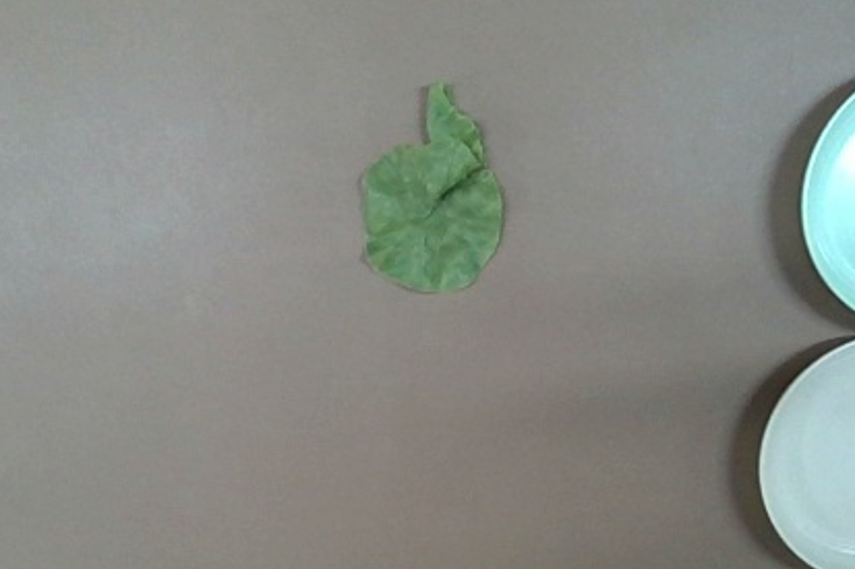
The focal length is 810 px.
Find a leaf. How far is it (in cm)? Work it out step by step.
Position in the image: (431, 195)
Opposite edges: (383, 274), (481, 146)
Size in pixels = √((481 - 383)² + (274 - 146)²) = 161 px
True size ≈ 11.8 cm
Distance from the camera = focal length · true size / size in pixels = 810 · 11.8 / 161 = 59.4 cm
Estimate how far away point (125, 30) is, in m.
0.585
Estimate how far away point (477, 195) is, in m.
0.590
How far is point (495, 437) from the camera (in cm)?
62.6
